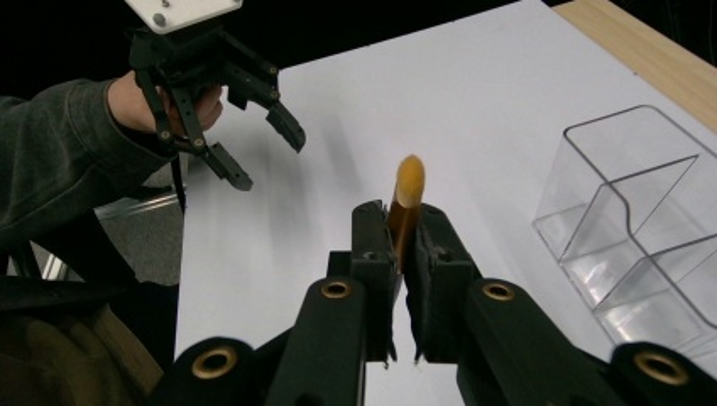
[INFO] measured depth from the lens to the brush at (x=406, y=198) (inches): 3.3
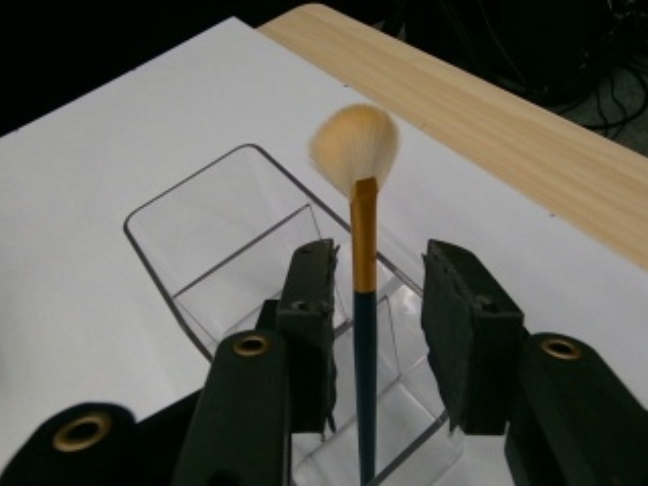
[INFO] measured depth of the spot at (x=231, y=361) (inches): 2.6
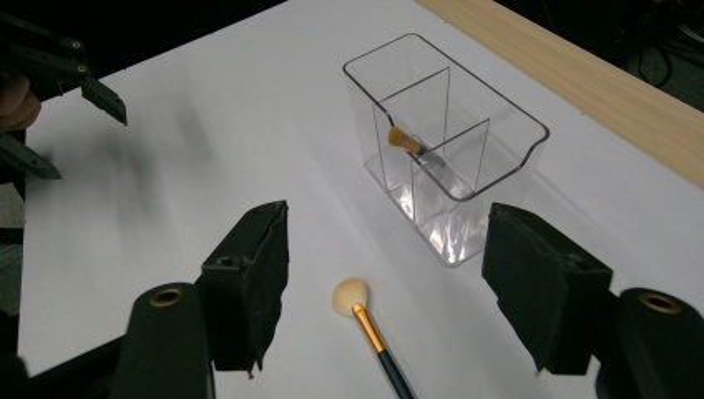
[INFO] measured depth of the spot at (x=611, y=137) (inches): 11.9
